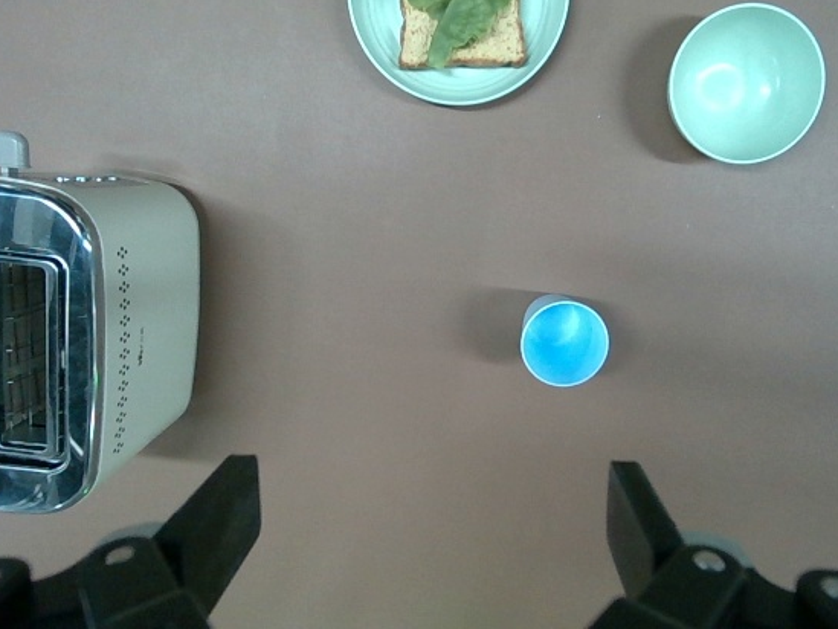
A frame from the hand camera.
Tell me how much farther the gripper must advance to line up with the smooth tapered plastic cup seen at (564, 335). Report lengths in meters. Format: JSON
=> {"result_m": 0.417}
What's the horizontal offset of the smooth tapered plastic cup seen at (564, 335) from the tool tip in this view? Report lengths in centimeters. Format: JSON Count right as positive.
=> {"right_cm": 10.0}
